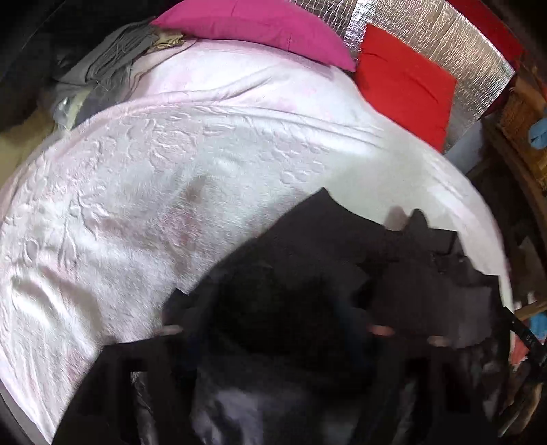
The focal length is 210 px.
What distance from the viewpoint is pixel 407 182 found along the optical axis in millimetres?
295

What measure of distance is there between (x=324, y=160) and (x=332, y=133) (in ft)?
0.260

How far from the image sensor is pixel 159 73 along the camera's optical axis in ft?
0.897

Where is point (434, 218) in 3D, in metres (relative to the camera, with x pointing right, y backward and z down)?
(0.271, -0.273, -0.025)

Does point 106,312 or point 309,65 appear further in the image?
point 309,65

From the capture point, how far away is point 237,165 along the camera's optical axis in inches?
8.69

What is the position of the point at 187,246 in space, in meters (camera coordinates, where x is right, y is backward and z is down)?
(-0.070, -0.163, 0.011)

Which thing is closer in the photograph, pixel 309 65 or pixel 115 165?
pixel 115 165

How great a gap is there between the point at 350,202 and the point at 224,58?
1.130ft

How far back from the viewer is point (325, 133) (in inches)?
11.71

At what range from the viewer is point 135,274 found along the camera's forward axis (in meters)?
0.141

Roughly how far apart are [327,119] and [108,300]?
1.321ft

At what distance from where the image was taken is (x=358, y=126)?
13.59 inches

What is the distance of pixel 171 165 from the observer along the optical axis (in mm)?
202

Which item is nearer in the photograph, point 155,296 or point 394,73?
point 155,296

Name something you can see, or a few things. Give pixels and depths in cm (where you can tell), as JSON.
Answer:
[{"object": "large black garment", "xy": [308, 260]}, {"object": "red cushion", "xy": [403, 85], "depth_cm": 43.6}, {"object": "silver foil panel", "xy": [427, 31]}, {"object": "pale pink bed cover", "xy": [153, 170], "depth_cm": 19.5}, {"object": "pink pillow", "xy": [257, 27]}]

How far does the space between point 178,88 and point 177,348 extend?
0.411 meters

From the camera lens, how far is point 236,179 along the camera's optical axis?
210 millimetres
